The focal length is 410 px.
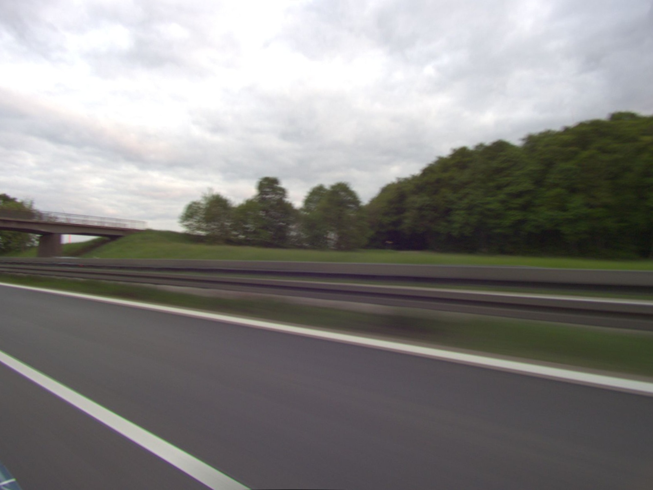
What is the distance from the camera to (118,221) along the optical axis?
5763cm

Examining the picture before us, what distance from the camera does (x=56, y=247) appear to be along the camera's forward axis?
5092 cm

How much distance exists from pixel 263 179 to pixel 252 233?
38.9 ft

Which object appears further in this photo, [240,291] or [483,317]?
[240,291]

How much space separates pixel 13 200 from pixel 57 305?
3321 inches

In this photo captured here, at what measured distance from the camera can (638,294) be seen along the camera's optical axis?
22.4ft

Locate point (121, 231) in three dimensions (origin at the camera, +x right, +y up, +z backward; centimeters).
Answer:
(-3023, 189, -5780)

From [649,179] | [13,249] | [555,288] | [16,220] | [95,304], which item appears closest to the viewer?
[555,288]

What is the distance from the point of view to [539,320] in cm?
588

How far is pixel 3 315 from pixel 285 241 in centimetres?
6781

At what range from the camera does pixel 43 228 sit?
50.1m

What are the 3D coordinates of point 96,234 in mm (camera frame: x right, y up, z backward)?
(-32465, 1405, -55386)

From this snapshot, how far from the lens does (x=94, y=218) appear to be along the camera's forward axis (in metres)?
54.8

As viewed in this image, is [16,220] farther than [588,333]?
Yes

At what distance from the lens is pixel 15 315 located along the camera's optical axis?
30.1 feet

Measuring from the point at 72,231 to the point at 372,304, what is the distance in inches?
2270

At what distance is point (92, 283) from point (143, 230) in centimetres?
4870

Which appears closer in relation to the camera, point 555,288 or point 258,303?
point 555,288

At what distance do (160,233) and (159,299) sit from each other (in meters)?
54.3

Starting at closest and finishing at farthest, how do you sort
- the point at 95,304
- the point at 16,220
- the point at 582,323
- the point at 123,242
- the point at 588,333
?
the point at 582,323 < the point at 588,333 < the point at 95,304 < the point at 16,220 < the point at 123,242

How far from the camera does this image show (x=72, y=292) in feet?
45.8

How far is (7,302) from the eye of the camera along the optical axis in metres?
11.6

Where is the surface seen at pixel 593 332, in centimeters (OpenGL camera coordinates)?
(407, -131, -657)
